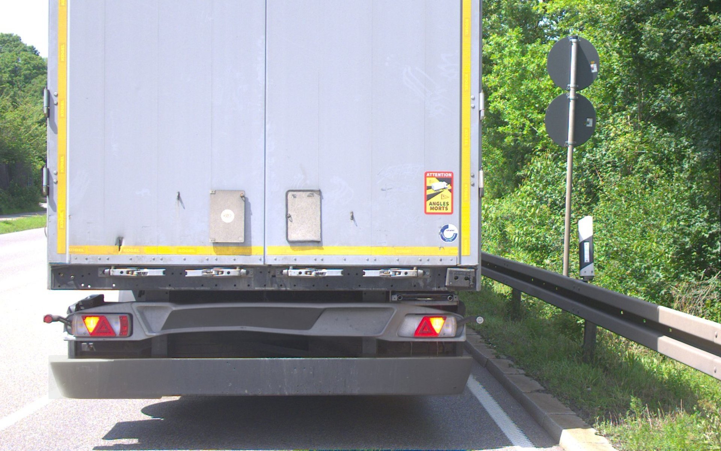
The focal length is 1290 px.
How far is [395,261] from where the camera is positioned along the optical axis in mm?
7468

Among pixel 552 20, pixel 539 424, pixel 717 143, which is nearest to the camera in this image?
pixel 539 424

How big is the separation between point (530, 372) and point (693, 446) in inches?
155

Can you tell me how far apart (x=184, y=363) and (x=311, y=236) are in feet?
4.26

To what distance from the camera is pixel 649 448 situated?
731cm

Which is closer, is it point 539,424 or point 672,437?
point 672,437

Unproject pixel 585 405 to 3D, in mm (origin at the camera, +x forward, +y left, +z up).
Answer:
(8849, -1562, -1262)

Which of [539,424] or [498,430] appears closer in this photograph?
[498,430]

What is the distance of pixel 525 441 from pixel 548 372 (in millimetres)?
2433

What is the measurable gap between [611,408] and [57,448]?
3693 millimetres

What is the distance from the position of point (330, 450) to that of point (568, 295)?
486 cm

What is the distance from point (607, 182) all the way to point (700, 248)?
6.45 meters

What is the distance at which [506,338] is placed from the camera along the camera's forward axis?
43.0ft

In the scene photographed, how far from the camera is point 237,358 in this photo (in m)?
8.62

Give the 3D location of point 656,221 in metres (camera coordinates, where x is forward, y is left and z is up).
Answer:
(15.19, -3.52, 0.00)

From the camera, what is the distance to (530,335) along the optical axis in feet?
43.4

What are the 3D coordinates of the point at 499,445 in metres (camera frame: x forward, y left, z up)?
(7.89, -0.87, -1.37)

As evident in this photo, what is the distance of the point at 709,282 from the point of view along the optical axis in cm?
1499

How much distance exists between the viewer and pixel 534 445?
8032 mm

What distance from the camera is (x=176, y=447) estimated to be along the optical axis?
789 centimetres

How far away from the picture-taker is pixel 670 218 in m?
16.7

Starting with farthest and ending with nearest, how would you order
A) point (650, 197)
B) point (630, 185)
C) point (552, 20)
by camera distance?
point (552, 20)
point (630, 185)
point (650, 197)

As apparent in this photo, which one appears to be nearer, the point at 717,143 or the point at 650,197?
the point at 717,143
